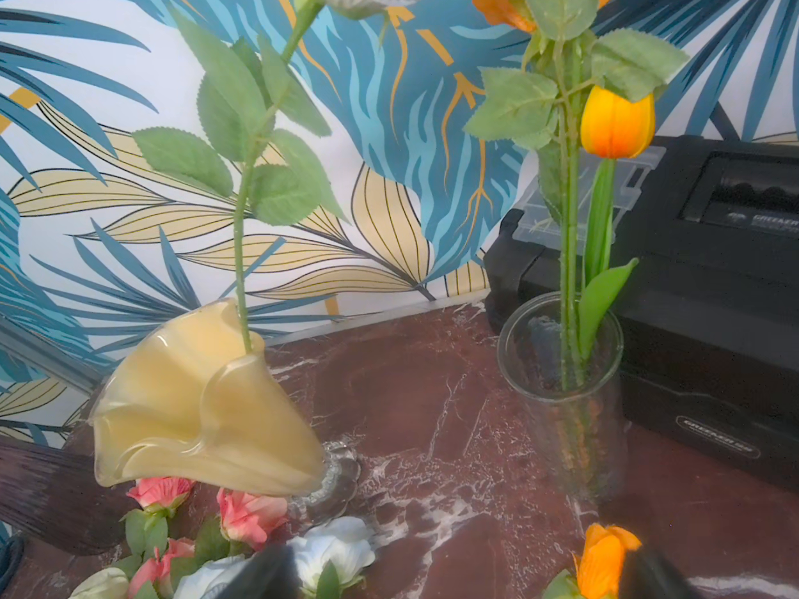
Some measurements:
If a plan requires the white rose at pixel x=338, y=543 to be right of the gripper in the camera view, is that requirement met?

no

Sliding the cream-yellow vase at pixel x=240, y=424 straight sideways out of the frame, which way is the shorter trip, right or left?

left

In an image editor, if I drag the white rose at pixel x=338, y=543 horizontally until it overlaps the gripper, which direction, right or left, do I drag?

right

